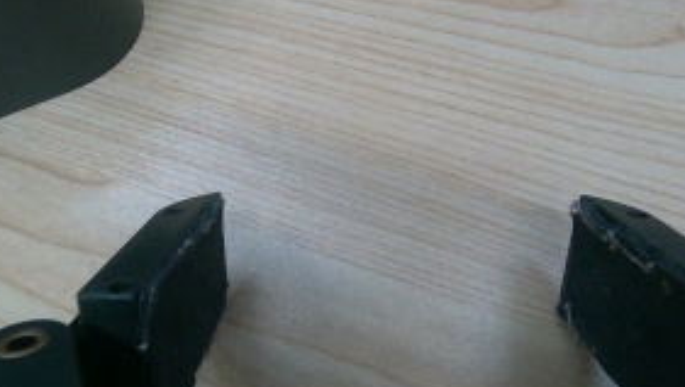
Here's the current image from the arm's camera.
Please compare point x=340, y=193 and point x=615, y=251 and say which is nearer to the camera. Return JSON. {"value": "point x=615, y=251"}
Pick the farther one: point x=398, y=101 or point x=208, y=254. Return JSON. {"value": "point x=398, y=101"}
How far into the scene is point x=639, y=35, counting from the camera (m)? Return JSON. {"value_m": 0.142}
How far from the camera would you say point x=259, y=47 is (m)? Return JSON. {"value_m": 0.140}
